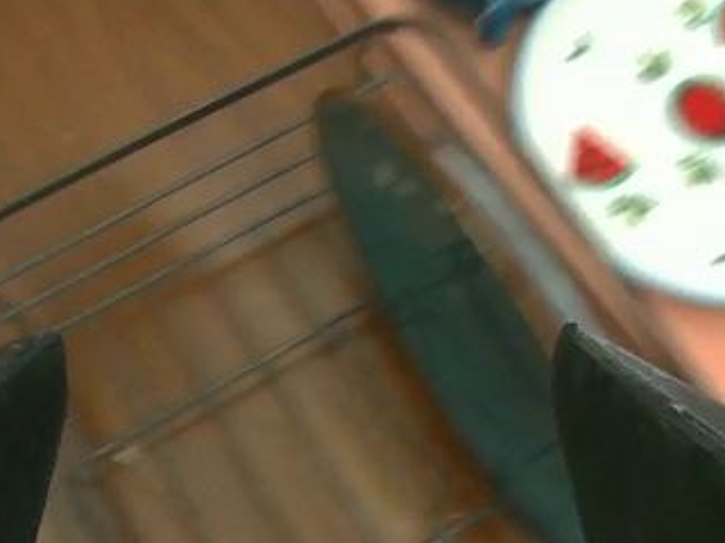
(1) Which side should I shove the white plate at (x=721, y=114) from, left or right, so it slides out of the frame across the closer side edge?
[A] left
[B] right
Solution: A
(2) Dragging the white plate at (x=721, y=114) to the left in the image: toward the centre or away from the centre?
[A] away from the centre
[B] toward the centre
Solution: B
